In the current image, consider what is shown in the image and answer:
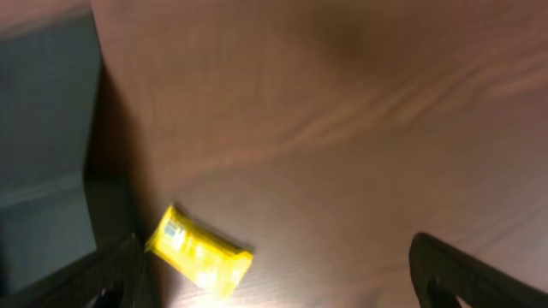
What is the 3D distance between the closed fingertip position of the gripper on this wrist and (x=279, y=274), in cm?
26.3

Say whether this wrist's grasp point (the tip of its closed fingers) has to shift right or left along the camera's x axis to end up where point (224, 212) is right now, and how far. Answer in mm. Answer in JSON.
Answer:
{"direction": "left", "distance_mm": 57}

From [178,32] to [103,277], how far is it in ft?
1.168

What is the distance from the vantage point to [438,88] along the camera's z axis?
33.8 centimetres

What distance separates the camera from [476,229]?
32.2cm

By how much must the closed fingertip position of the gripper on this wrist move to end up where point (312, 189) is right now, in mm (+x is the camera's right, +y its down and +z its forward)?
(50, 10, 243)

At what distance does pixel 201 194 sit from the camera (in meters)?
0.346

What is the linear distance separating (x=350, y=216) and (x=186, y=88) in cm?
26.0

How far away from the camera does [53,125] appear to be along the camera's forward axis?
0.313 metres

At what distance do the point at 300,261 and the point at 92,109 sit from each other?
30.2 cm

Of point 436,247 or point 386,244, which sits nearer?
point 436,247

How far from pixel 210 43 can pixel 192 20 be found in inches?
1.62

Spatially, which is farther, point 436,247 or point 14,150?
point 14,150

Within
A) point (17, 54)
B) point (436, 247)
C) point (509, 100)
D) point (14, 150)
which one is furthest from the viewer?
point (17, 54)

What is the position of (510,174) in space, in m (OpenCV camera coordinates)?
(0.282, 0.025, 0.324)

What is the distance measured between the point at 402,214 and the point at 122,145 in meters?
0.359

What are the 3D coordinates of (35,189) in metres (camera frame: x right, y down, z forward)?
(-0.234, 0.036, 0.272)

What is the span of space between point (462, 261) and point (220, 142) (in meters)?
0.304

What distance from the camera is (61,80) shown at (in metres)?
0.368

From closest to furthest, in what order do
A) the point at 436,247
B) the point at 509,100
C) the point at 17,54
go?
the point at 436,247
the point at 509,100
the point at 17,54

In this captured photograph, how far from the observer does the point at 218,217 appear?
0.342 m

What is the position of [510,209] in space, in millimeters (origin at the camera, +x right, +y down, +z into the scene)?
(279, 66, 321)

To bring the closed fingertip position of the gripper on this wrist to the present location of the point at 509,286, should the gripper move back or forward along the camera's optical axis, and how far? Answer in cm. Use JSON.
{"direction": "back", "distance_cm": 3.5}

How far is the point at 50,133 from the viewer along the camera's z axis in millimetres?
307

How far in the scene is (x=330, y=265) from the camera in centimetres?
33.0

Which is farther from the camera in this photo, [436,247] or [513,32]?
[513,32]

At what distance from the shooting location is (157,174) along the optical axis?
35.1 cm
